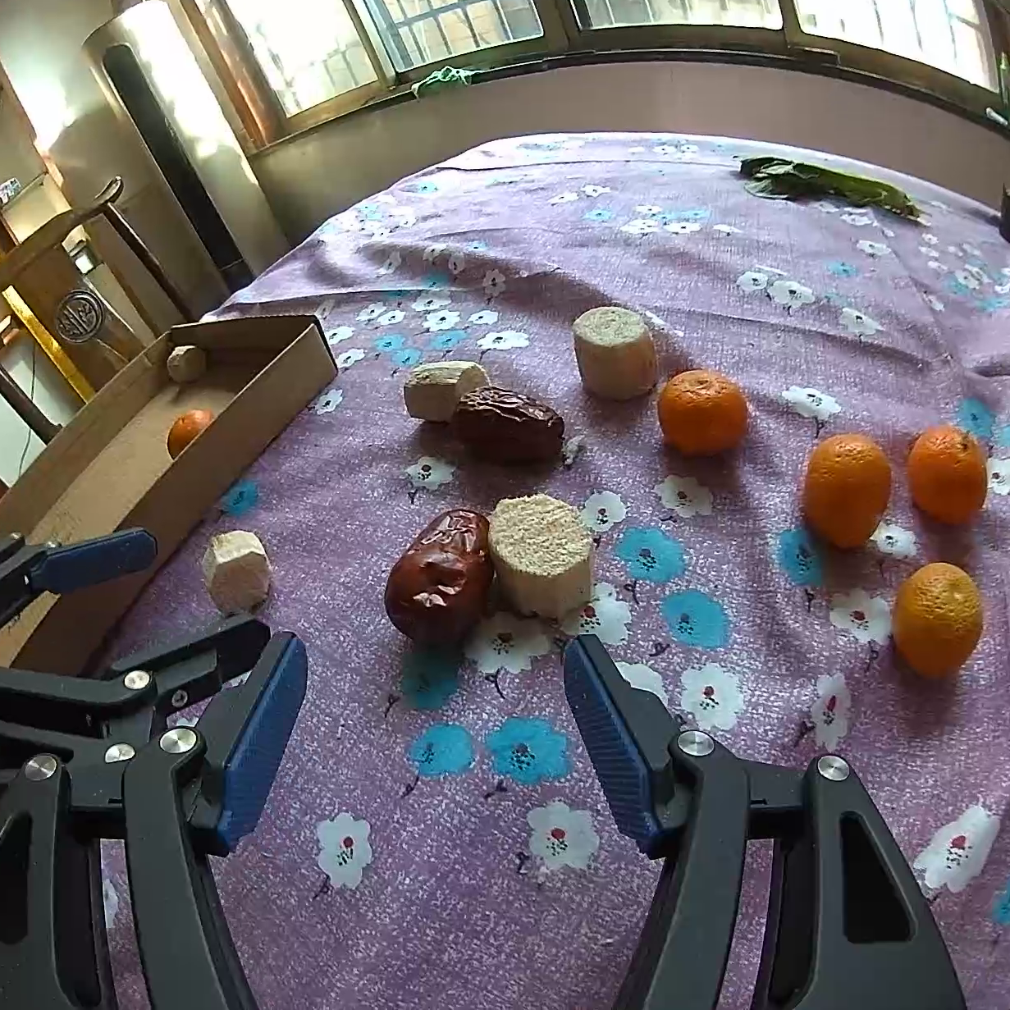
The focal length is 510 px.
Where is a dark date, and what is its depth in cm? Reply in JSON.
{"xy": [438, 586], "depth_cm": 14.6}
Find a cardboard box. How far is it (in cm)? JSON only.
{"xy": [105, 474], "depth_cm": 31.7}
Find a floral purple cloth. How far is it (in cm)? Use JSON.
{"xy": [438, 852], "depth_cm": 11.7}
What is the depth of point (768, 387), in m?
0.177
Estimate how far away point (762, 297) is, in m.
0.213
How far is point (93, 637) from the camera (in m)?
0.203
